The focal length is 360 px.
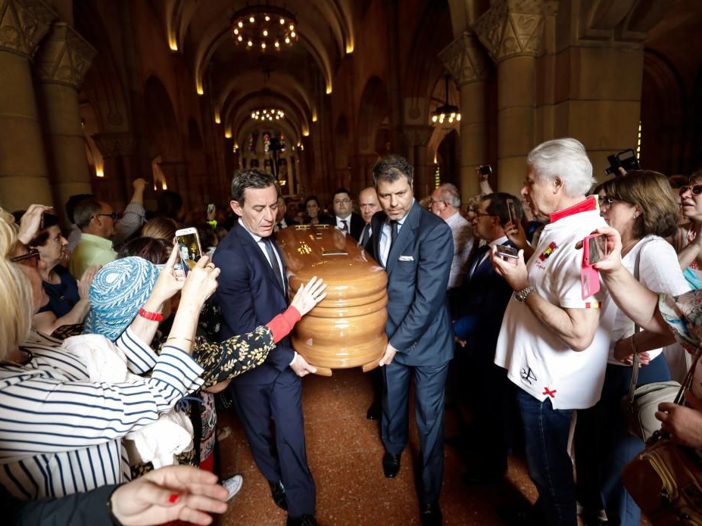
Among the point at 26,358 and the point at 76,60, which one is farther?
the point at 76,60

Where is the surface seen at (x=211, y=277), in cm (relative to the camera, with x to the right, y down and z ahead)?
(-51, 5, 129)

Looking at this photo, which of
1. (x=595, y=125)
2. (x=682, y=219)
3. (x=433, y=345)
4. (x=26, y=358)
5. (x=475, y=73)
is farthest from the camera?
(x=475, y=73)

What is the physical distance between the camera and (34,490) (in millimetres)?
892

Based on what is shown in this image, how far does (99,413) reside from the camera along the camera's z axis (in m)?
0.92

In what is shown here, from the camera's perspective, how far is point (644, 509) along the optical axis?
0.99 metres

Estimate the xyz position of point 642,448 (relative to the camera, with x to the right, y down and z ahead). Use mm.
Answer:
(1472, 938, 1841)

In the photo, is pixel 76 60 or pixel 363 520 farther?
pixel 76 60

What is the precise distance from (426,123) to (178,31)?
10.6 metres

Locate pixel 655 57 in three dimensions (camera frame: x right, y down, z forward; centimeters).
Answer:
(846, -571, 1014)

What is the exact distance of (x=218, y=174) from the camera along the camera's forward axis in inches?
775

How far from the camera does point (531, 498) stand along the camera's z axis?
2259 mm

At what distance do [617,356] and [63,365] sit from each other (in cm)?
228

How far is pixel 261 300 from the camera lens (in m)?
1.90

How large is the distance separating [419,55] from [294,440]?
945 centimetres

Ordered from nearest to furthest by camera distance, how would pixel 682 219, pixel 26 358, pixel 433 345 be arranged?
pixel 26 358 → pixel 433 345 → pixel 682 219

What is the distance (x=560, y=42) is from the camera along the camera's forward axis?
14.6 feet

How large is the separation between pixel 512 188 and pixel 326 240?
3608 millimetres

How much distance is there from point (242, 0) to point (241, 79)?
715cm

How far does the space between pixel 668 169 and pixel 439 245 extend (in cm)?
1354

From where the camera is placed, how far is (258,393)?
2056mm

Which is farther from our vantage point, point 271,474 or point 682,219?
point 682,219

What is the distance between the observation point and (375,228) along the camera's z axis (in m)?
2.42
